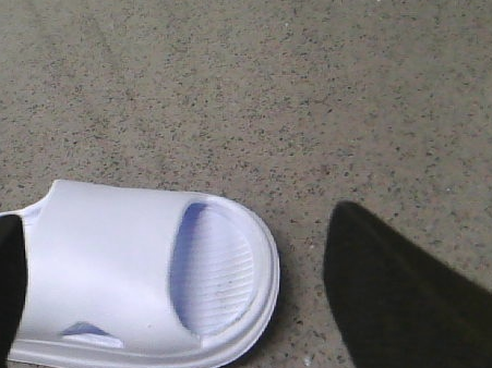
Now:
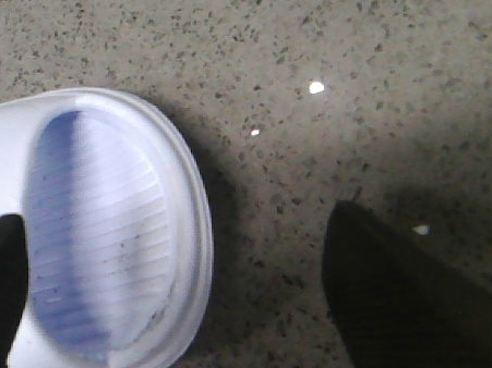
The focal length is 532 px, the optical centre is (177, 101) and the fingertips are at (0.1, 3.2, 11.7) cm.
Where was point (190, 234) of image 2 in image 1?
[266, 279]
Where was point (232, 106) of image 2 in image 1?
[300, 228]
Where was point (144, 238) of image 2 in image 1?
[235, 283]
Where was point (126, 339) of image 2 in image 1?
[215, 331]
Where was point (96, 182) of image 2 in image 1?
[209, 250]
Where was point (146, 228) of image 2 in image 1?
[237, 277]
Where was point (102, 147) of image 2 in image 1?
[216, 229]
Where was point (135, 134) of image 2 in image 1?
[240, 223]
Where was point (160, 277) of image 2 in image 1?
[242, 302]
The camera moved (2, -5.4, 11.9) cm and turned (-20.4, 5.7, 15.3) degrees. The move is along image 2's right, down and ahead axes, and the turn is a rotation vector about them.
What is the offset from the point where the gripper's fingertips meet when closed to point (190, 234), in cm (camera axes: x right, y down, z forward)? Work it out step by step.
Same point in image 1: (266, 279)
Lens distortion: small
Without the rotation = (266, 279) rotated by (20.4, -5.7, -15.3) degrees = (226, 63)
Parallax in y = 63 - 234 = -171 px
Pixels from centre = 63 - 101 = -38 px
Depth = (focal length * move down - pixels from centre * move ahead) / parallax = (532 * (-5.4) - (-38) * 11.9) / (-171) = (-2872.8 - (-452.2)) / (-171) = -2420.6 / (-171) = 14.2 cm
Right of the camera = (x - centre x) * depth / focal length = (190 - 177) * 14.2 / 532 = 0.3 cm
Down from the camera = (y - centre y) * depth / focal length = (234 - 101) * 14.2 / 532 = 3.5 cm
Offset = (right, down, depth) - fingertips = (0.3, 3.5, 14.2) - (0.1, 3.2, 11.7) = (0.2, 0.3, 2.5) cm
Between the fingers? no
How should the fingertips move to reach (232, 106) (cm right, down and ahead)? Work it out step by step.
Same point in image 1: (300, 228)
Lens distortion: small
Without the rotation = (300, 228) rotated by (20.4, -5.7, -15.3) degrees = (248, 9)
Parallax in y = 9 - 106 = -97 px
Pixels from centre = 9 - 101 = -92 px
Depth = (focal length * move down - pixels from centre * move ahead) / parallax = (532 * (-5.4) - (-92) * 11.9) / (-97) = (-2872.8 - (-1094.8)) / (-97) = -1778 / (-97) = 18.3 cm
Right of the camera = (x - centre x) * depth / focal length = (232 - 177) * 18.3 / 532 = 1.9 cm
Down from the camera = (y - centre y) * depth / focal length = (106 - 101) * 18.3 / 532 = 0.2 cm
Offset = (right, down, depth) - fingertips = (1.9, 0.2, 18.3) - (0.1, 3.2, 11.7) = (1.8, -3.0, 6.6) cm
Between the fingers? no
